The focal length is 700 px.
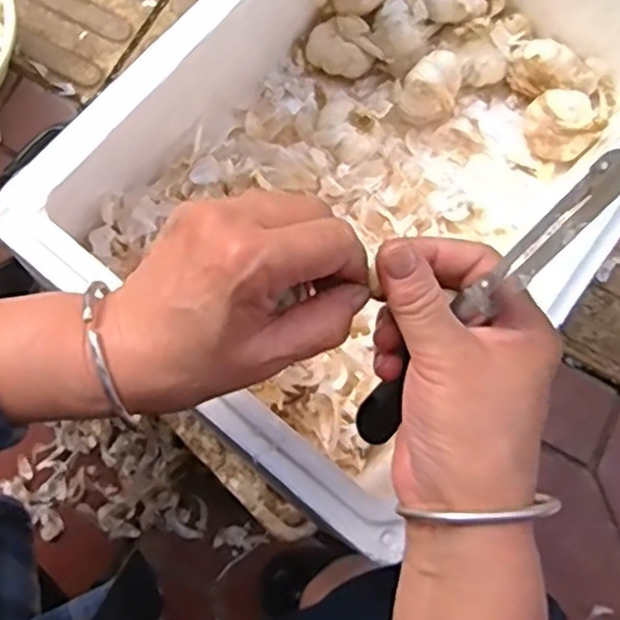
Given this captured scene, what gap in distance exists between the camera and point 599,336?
33.96 inches

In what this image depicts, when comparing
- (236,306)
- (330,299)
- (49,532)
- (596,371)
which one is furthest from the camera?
(596,371)

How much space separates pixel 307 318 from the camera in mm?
281

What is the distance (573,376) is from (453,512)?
2.029 ft

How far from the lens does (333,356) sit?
0.474 metres

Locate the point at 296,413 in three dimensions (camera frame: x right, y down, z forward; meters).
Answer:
(-0.010, 0.068, 0.481)

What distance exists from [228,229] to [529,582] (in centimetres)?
16.9

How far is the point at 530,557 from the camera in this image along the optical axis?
278mm

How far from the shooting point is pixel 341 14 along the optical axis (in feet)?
1.818

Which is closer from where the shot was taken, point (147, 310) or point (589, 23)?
point (147, 310)

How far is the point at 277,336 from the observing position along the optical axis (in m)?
0.276

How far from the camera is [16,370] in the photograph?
266mm

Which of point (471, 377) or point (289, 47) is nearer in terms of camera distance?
point (471, 377)

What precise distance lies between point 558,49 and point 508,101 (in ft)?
0.204

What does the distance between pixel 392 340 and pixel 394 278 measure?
4.1cm

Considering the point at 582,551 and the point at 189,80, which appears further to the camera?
the point at 582,551

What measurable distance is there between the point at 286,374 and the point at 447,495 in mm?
195

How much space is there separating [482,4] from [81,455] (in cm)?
60.7

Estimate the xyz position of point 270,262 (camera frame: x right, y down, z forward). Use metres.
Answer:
(-0.015, -0.017, 0.254)

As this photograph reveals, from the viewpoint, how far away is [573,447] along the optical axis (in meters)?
0.841

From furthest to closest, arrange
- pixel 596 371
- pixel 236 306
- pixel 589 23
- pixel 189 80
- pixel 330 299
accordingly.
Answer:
1. pixel 596 371
2. pixel 589 23
3. pixel 189 80
4. pixel 330 299
5. pixel 236 306

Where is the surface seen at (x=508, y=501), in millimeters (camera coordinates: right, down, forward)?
(71, 69, 274)

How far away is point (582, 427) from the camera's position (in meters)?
0.845
